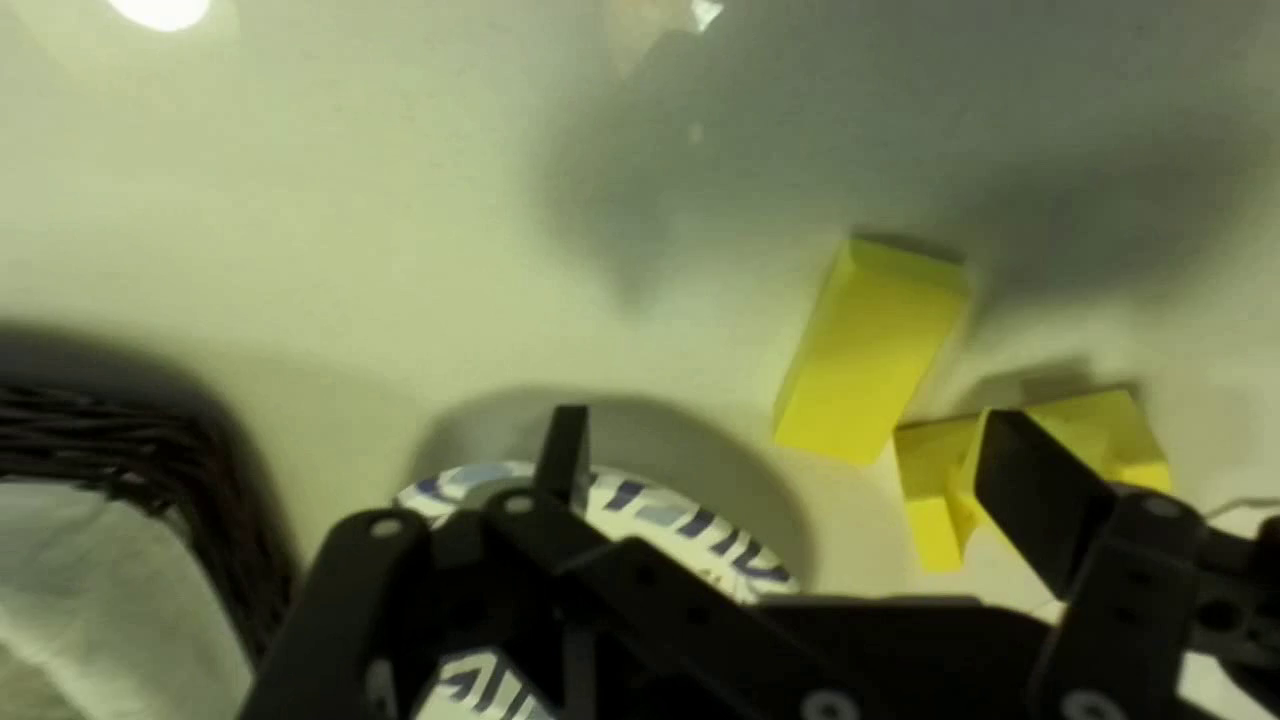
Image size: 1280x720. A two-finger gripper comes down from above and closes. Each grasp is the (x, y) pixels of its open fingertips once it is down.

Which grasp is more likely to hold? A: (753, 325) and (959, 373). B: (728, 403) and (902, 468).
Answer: A

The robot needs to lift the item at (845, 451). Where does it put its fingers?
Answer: [[760, 322], [948, 377]]

